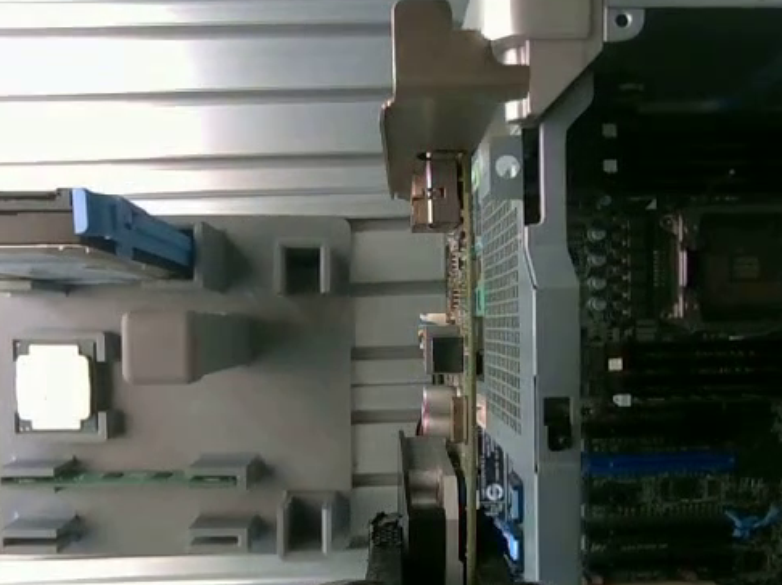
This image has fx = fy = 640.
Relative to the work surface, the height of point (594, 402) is 1.6 cm.
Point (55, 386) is 2.3 cm above the work surface.
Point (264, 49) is 0.0 cm above the work surface.
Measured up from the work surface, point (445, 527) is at 26.4 cm.
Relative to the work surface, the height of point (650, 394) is 1.9 cm.
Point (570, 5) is 16.8 cm above the work surface.
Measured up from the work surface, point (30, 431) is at 2.0 cm.
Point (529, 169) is 15.0 cm above the work surface.
